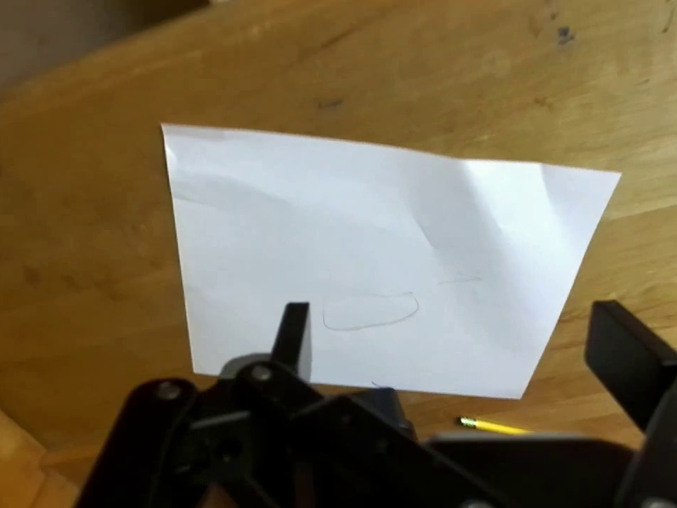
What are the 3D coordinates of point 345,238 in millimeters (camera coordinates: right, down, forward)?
(5, -11, 350)

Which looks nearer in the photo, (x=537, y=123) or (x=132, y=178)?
(x=537, y=123)

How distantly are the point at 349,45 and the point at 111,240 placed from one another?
0.210m

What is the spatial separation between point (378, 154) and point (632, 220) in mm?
171

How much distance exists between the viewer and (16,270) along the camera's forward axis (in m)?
0.381

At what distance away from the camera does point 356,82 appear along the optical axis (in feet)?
0.944

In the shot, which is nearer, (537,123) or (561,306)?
(537,123)

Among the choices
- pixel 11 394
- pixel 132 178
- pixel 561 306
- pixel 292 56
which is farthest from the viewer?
pixel 11 394

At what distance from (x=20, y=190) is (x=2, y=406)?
9.47 inches

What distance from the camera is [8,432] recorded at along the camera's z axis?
481 mm

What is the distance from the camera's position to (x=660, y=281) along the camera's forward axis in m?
0.356

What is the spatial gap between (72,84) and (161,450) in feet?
0.905

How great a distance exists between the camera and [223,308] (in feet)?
1.297

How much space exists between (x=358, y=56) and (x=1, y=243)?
278 millimetres

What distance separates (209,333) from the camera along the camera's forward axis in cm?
41.1

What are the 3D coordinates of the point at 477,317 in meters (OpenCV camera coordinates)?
(0.105, 0.048, 0.386)

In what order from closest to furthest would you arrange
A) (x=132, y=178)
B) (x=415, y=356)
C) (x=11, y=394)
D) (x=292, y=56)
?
(x=292, y=56) < (x=132, y=178) < (x=415, y=356) < (x=11, y=394)

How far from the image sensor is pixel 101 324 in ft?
1.343

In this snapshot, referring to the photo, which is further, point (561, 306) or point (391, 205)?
point (561, 306)

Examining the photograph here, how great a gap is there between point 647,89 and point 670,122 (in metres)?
0.027

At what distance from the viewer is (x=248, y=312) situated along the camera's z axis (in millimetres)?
396

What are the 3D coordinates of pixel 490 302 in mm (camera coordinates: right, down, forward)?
(112, 36, 377)

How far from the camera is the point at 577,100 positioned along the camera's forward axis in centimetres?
28.5
